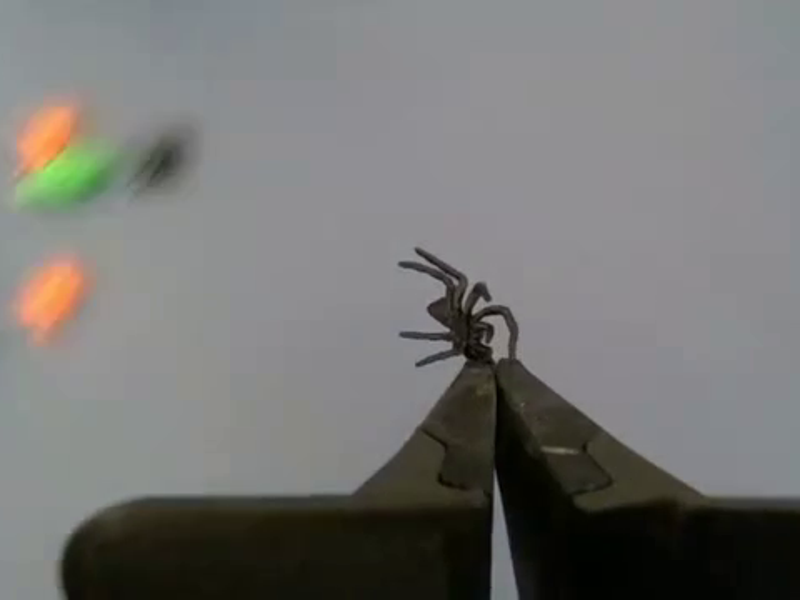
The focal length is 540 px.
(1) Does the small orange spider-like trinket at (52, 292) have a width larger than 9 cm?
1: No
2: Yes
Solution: 1
